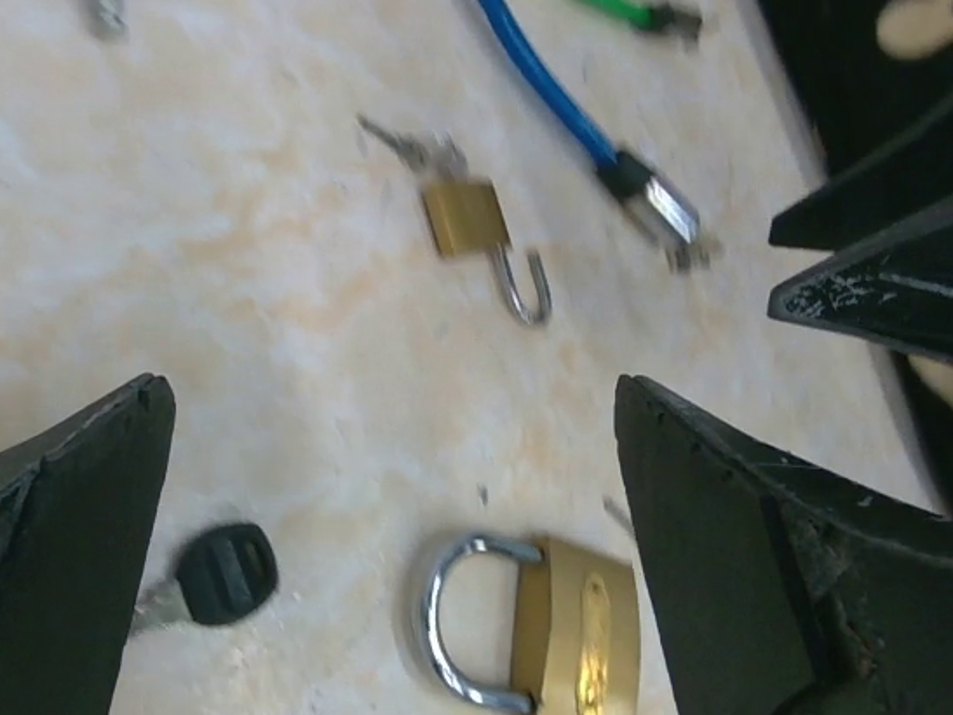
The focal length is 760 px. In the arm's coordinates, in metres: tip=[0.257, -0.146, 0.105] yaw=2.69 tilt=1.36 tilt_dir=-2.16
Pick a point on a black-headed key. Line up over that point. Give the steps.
Black-headed key: pixel (218, 572)
Spot straight below the gripper: (207, 479)
Offset right in the picture ≈ 0.004 m
Offset up in the picture ≈ -0.026 m
Picture right, in the arm's axes = (cos(yaw), sin(yaw)) = (cos(2.69), sin(2.69)) = (-0.900, 0.436)
Picture up, in the arm's axes = (-sin(yaw), cos(yaw)) = (-0.436, -0.900)
Move = offset right · picture right + offset up · picture up = 0.004 · (-0.900, 0.436) + (-0.026) · (-0.436, -0.900) = (0.008, 0.025) m
Target = tip + move = (0.257, -0.146) + (0.008, 0.025) = (0.265, -0.121) m
Distance to move = √(0.008² + 0.025²) = 0.026 m
Lined up before moving (within 0.02 m)? 0.026 ≥ 0.02, so no
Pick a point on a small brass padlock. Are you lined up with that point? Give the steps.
Small brass padlock: pixel (466, 217)
Spot straight below the gripper: (207, 479)
Offset right in the picture ≈ 0.095 m
Offset up in the picture ≈ 0.118 m
Picture right, in the arm's axes = (cos(yaw), sin(yaw)) = (cos(2.69), sin(2.69)) = (-0.900, 0.436)
Picture up, in the arm's axes = (-sin(yaw), cos(yaw)) = (-0.436, -0.900)
Move = offset right · picture right + offset up · picture up = 0.095 · (-0.900, 0.436) + 0.118 · (-0.436, -0.900) = (-0.137, -0.065) m
Target = tip + move = (0.257, -0.146) + (-0.137, -0.065) = (0.120, -0.211) m
Distance to move = √((-0.137)² + (-0.065)²) = 0.152 m
Lined up (within 0.02 m)? 0.152 ≥ 0.02, so no
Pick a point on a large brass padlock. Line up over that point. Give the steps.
Large brass padlock: pixel (553, 625)
Spot straight below the gripper: (207, 479)
Offset right in the picture ≈ 0.126 m
Offset up in the picture ≈ -0.037 m
Picture right, in the arm's axes = (cos(yaw), sin(yaw)) = (cos(2.69), sin(2.69)) = (-0.900, 0.436)
Picture up, in the arm's axes = (-sin(yaw), cos(yaw)) = (-0.436, -0.900)
Move = offset right · picture right + offset up · picture up = 0.126 · (-0.900, 0.436) + (-0.037) · (-0.436, -0.900) = (-0.097, 0.088) m
Target = tip + move = (0.257, -0.146) + (-0.097, 0.088) = (0.160, -0.058) m
Distance to move = √((-0.097)² + 0.088²) = 0.131 m
Lined up before moving (within 0.02 m)? 0.131 ≥ 0.02, so no
